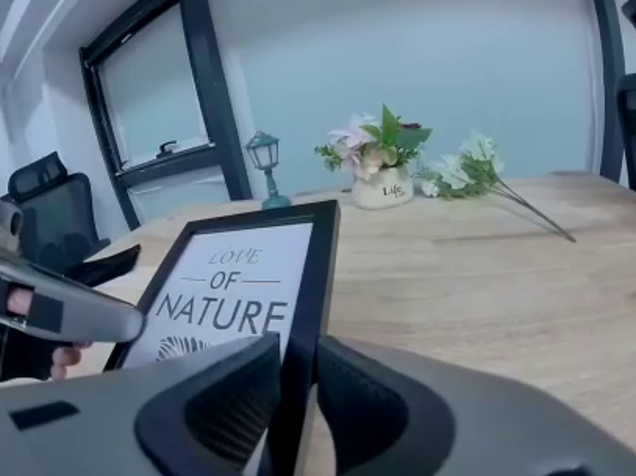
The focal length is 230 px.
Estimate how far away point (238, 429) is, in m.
0.071
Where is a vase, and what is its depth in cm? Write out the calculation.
Location: (391, 188)
Edges: (352, 194), (411, 183)
Size in pixels = sqrt((411 - 352)^2 + (194 - 183)^2) = 60 px
True size: about 11.7 cm
Depth = focal length * true size / size in pixels = 230 * 11.7 / 60 = 44.9 cm
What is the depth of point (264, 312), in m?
0.127
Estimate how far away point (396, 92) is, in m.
0.762
